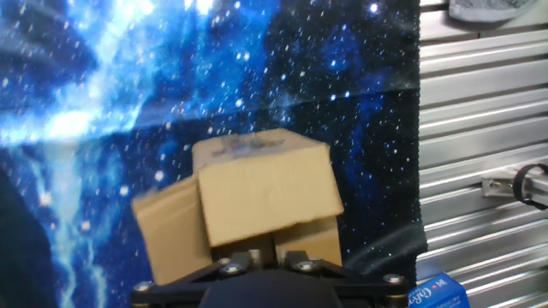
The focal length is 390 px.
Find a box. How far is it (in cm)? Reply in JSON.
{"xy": [255, 201], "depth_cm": 30.5}
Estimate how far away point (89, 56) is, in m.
0.388
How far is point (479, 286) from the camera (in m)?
0.571
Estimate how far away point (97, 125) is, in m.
0.401
